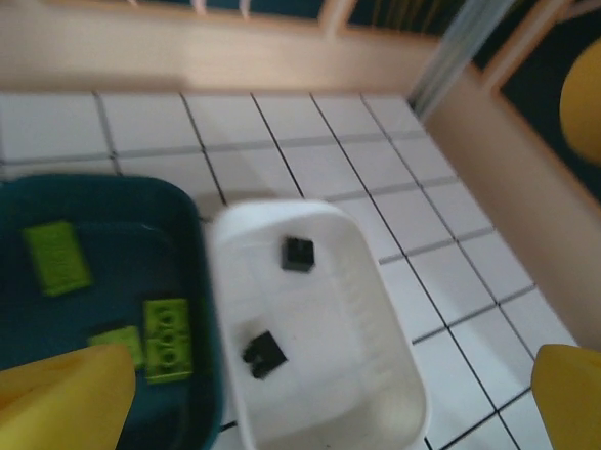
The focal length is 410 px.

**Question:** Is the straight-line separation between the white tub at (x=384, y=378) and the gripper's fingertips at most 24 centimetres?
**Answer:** no

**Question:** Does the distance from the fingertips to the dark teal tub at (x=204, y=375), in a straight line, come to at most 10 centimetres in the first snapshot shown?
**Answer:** no

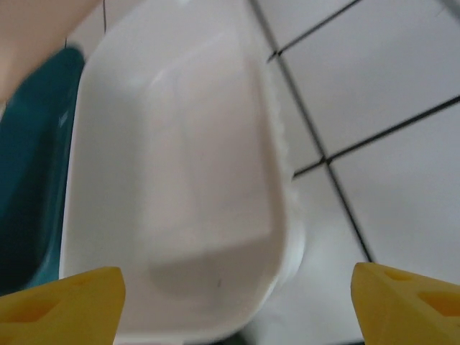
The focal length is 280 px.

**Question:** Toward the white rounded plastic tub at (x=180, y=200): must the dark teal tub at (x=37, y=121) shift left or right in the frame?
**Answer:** right

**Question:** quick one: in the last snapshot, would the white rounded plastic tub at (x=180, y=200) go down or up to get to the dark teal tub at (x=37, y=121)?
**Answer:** up

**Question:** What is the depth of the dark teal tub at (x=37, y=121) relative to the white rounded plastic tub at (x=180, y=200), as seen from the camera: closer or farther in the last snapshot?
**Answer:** farther

